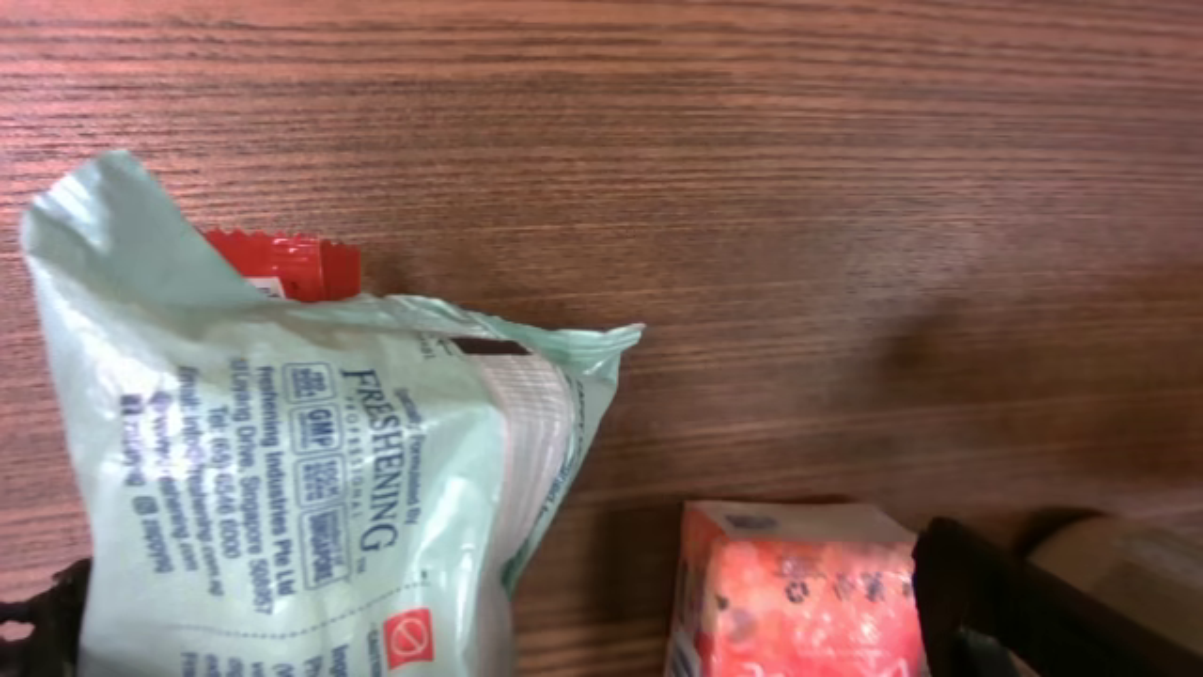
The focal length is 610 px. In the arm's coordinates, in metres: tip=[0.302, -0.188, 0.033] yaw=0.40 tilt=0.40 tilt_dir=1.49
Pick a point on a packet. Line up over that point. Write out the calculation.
Packet: at (328, 448)
Where the gripper would land: (560, 466)
Error right in the picture ≈ -0.034 m
Error up in the picture ≈ 0.025 m
Picture right, in the arm's axes = (cos(yaw), sin(yaw)) = (cos(0.40), sin(0.40)) = (0.921, 0.389)
Picture up, in the arm's axes = (-sin(yaw), cos(yaw)) = (-0.389, 0.921)
Move = error right × picture right + error up × picture up = -0.034 × (0.921, 0.389) + 0.025 × (-0.389, 0.921) = (-0.041, 0.010) m
Goal = tip + move = (0.302, -0.188) + (-0.041, 0.010) = (0.261, -0.178) m
Distance to move = √((-0.041)² + 0.010²) = 0.042 m
Lined up to begin with (within 0.02 m)? 0.042 ≥ 0.02, so no
